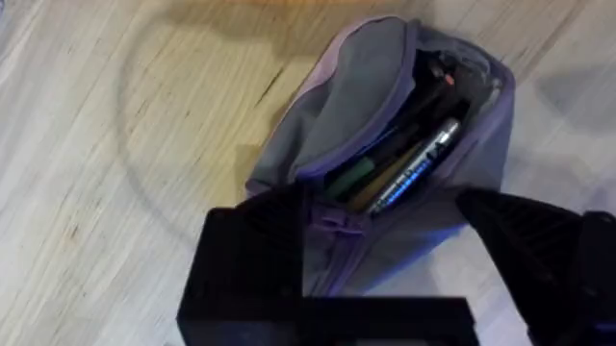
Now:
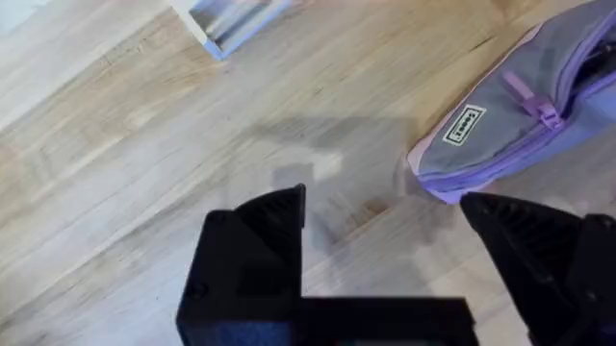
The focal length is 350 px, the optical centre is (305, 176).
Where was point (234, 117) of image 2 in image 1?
out of view
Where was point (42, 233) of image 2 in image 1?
out of view
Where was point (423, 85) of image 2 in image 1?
[216, 171]
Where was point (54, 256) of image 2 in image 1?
out of view
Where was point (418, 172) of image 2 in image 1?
hidden
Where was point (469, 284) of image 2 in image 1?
out of view
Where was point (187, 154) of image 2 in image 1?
out of view
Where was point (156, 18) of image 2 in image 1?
out of view
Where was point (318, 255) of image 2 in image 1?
out of view
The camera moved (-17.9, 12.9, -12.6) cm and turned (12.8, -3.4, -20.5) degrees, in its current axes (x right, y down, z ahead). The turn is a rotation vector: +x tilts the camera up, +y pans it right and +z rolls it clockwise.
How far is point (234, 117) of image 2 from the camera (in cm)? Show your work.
Same point in image 1: out of view, so can't triangulate
Depth ≈ 38.7 cm
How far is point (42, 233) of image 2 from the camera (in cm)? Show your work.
Same point in image 1: out of view, so can't triangulate
Depth ≈ 40.5 cm
